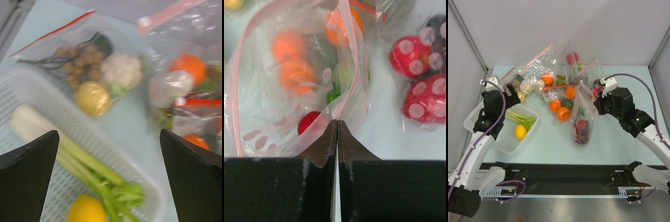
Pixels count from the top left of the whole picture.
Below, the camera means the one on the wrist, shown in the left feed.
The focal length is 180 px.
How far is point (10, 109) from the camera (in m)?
0.34
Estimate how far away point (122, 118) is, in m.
0.43
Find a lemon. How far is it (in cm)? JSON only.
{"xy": [85, 209], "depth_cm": 28.7}
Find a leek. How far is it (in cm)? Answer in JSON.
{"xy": [77, 155], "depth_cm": 33.6}
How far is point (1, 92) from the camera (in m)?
0.31
